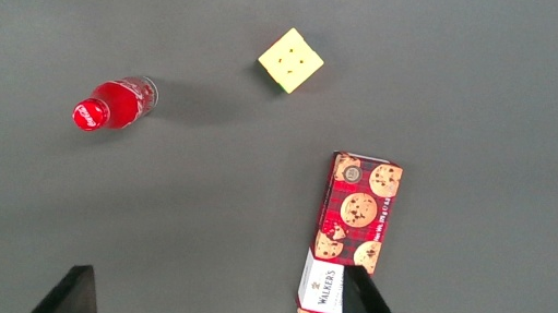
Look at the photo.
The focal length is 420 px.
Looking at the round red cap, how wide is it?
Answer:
That'd be about 1 inch.
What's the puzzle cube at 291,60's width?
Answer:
I'd estimate 2 inches.
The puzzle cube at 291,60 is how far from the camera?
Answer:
Its depth is about 20 inches.
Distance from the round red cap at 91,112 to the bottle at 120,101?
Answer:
Around 2 inches.
